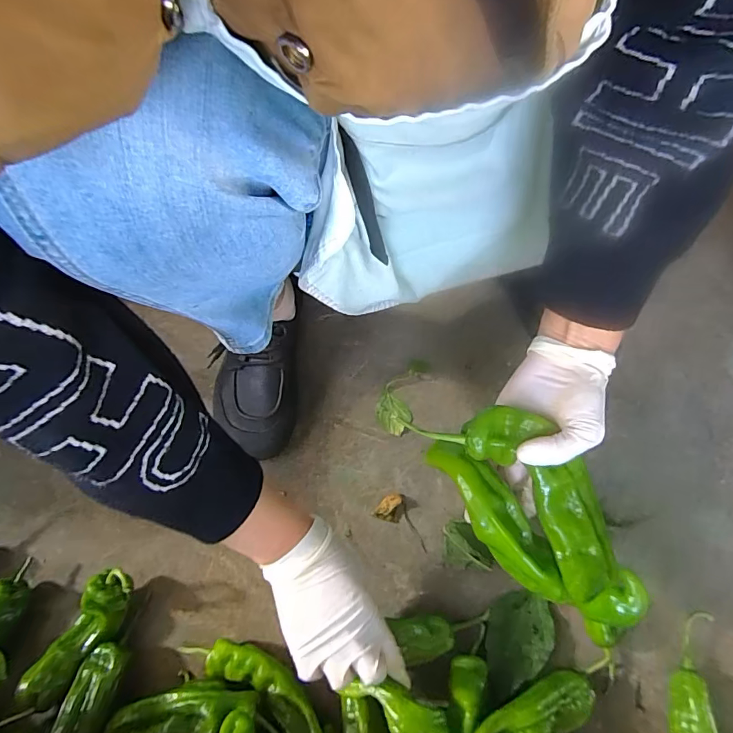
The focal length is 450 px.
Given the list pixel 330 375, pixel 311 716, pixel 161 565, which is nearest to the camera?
pixel 311 716

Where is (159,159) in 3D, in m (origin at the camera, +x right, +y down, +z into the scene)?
(-0.072, -0.072, 0.157)

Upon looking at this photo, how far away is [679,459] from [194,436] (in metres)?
0.530

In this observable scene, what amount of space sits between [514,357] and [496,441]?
25.1 centimetres

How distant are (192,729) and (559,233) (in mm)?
673

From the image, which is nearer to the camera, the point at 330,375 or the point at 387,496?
the point at 387,496

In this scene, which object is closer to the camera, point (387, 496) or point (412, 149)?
point (412, 149)

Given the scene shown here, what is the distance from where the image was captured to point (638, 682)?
43.6 centimetres

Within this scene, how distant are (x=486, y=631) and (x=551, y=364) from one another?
27.8 cm

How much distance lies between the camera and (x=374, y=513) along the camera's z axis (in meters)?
0.506

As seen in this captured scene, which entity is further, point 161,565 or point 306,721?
point 161,565

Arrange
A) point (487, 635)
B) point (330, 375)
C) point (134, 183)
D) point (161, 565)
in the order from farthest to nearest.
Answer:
1. point (330, 375)
2. point (161, 565)
3. point (487, 635)
4. point (134, 183)

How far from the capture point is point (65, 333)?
22.8 centimetres

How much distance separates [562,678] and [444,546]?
15.1cm

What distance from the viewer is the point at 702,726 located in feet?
1.287

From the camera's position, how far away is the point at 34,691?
1.335ft

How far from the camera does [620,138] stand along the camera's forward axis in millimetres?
280

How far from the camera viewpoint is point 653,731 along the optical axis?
417 millimetres

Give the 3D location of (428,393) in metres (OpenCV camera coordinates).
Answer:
(0.078, 0.034, 0.573)

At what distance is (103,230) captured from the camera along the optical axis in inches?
6.76

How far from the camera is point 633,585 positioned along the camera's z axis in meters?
0.286

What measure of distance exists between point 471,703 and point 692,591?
0.265 meters

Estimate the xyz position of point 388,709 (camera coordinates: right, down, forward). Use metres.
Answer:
(0.019, 0.285, 0.375)
